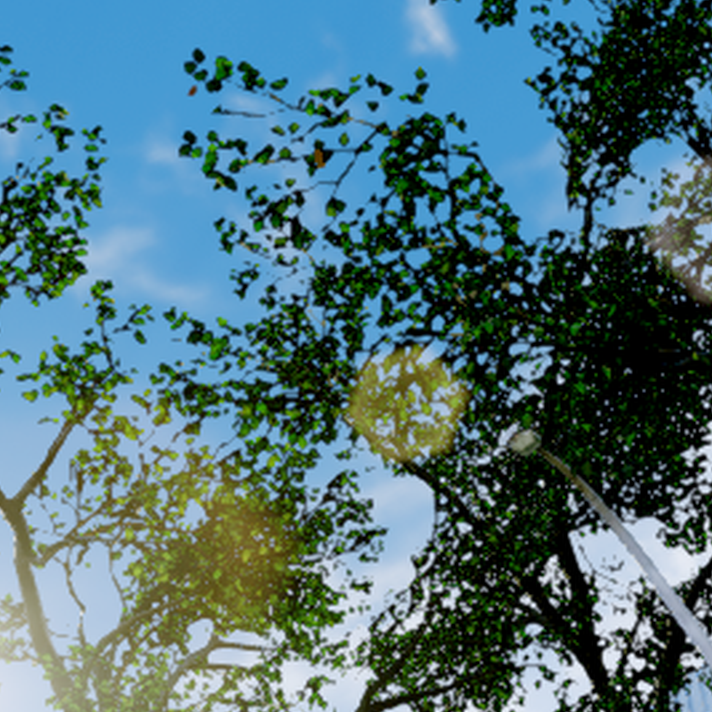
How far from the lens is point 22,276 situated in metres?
11.3

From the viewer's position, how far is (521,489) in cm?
1313

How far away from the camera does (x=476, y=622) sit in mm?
17993

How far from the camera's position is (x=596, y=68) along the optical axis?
7720mm

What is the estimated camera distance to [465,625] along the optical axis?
18454 millimetres

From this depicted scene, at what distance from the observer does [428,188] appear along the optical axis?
6.80 m

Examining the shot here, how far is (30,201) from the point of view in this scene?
11065 mm

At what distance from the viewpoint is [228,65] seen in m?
6.70

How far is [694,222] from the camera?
48.1ft
